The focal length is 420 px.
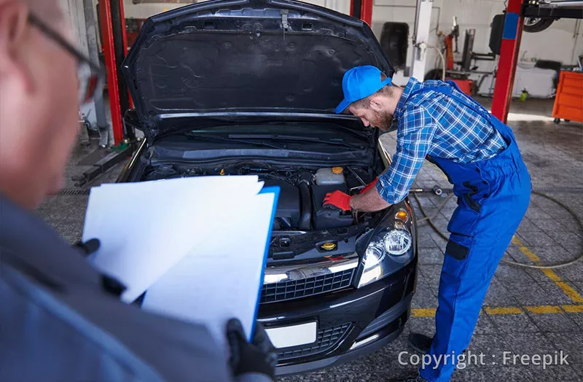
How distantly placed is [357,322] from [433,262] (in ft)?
5.45

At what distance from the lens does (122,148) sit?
6.27 meters

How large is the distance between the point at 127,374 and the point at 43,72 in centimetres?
36

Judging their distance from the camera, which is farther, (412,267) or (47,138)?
(412,267)

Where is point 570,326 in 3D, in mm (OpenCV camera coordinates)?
(1813, 884, 2742)

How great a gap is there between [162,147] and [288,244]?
1214 mm

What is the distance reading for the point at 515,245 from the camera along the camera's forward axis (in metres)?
3.85

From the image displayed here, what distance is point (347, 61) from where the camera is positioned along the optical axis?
2510mm

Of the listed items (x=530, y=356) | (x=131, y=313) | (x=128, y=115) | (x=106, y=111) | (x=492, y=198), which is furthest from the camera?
(x=106, y=111)

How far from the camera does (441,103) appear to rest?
2.08m

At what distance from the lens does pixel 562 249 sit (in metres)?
3.76

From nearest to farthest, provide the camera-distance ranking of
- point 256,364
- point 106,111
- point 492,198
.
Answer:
point 256,364 < point 492,198 < point 106,111

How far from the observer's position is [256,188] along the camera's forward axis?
89cm

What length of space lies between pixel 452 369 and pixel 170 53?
2.34 meters

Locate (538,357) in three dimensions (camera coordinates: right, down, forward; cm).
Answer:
(144, 97, 246)

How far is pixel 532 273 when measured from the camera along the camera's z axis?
337 cm

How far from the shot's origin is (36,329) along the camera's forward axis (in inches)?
15.8

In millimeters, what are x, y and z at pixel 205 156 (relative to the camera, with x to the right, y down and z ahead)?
(-581, -235, 2859)

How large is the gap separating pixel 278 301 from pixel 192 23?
1.53 metres

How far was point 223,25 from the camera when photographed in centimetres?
230

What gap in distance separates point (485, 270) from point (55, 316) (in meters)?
2.15

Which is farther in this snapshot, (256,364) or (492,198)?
(492,198)

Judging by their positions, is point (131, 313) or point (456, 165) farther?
point (456, 165)
